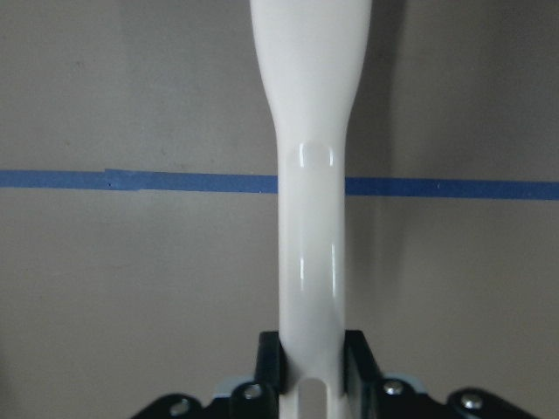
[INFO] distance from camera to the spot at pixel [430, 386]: 256 mm.
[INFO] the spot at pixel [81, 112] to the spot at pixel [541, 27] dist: 217 mm.
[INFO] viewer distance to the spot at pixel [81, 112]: 198 mm.
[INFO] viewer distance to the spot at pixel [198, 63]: 188 mm.
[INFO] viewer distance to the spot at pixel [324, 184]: 139 mm.
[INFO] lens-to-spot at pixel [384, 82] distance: 188 mm.
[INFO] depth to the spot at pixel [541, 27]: 177 mm.
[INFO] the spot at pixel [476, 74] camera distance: 185 mm.
